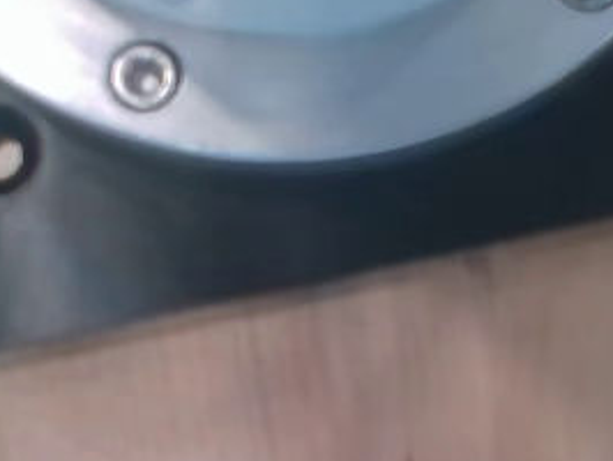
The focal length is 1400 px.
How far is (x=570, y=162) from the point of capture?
0.160 metres

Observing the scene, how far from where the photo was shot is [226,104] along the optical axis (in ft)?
0.531

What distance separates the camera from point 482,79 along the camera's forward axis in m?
0.159

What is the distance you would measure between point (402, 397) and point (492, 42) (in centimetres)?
4.6

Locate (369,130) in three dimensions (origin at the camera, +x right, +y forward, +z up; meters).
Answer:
(0.007, 0.159, 0.011)

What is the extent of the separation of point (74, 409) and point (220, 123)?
0.042 meters

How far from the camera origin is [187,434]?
174 mm

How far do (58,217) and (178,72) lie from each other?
0.085 feet

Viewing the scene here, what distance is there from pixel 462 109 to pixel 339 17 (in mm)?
30

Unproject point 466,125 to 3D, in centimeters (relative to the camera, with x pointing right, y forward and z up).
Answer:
(1.8, 15.8, 1.2)

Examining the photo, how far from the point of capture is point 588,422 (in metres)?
0.170

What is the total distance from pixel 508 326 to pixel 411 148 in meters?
0.028

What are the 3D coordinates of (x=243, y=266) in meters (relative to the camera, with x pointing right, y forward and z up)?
(-0.008, 0.172, -0.004)

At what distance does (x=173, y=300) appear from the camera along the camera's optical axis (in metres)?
0.172

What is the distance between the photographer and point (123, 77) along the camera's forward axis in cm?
16.4

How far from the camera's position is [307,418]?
0.173m

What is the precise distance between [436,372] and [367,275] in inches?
0.58

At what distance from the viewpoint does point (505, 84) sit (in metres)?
0.159
